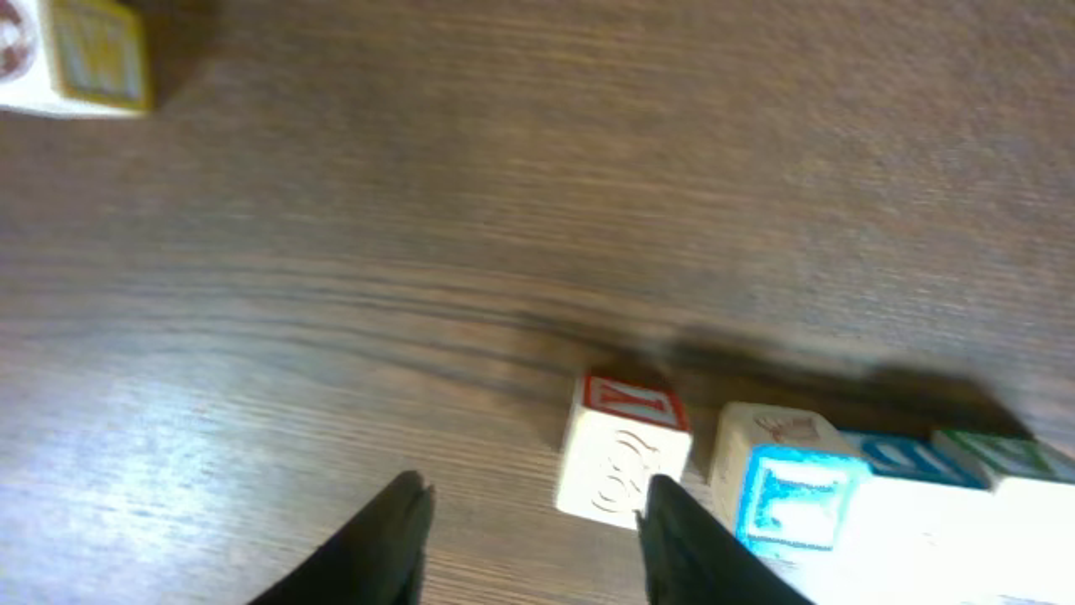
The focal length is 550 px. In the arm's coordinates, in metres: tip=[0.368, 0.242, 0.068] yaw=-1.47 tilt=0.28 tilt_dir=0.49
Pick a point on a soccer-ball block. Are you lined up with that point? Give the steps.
Soccer-ball block: pixel (629, 434)
Spot straight below the gripper: (559, 372)
Gap right in the picture: about 0.020 m
Gap up in the picture: about -0.008 m
Picture right, in the arm's axes = (cos(yaw), sin(yaw)) = (cos(-1.47), sin(-1.47)) = (0.101, -0.995)
Picture up, in the arm's axes = (-sin(yaw), cos(yaw)) = (0.995, 0.101)
Move = gap right * picture right + gap up * picture up = 0.020 * (0.101, -0.995) + (-0.008) * (0.995, 0.101) = (-0.006, -0.021) m
Target = tip + move = (0.368, 0.242) + (-0.006, -0.021) = (0.362, 0.221) m
Length of the move = sqrt((-0.006)^2 + (-0.021)^2) = 0.022 m
Lined up (within 0.02 m)? 0.022 >= 0.02, so no
